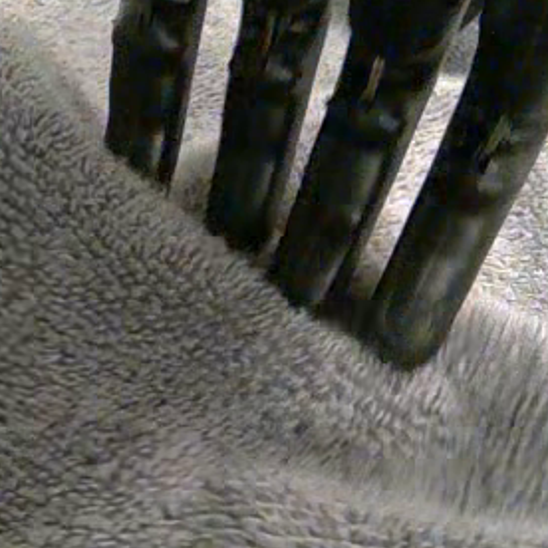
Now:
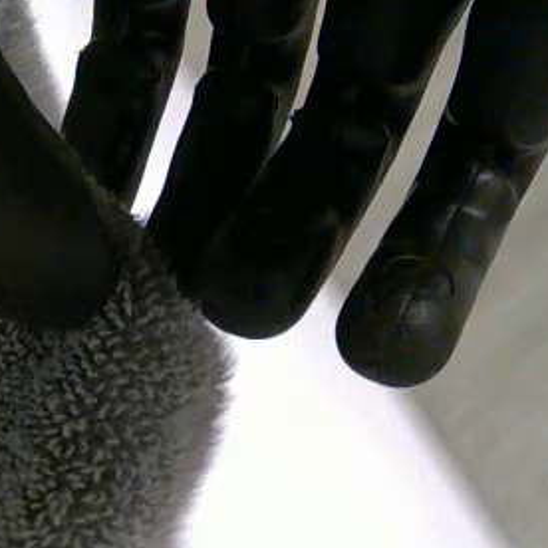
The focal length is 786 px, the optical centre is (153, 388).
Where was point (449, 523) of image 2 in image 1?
out of view
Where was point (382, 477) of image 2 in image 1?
out of view
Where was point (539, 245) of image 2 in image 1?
out of view
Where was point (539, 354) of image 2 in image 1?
out of view
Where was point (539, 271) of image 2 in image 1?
out of view
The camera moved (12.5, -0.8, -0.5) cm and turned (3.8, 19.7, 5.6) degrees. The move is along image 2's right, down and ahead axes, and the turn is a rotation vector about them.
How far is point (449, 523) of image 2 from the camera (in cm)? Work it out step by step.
In image 1: out of view, so can't triangulate
Estimated depth ≈ 62.4 cm
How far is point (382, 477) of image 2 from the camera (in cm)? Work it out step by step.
In image 1: out of view, so can't triangulate
Estimated depth ≈ 59.6 cm
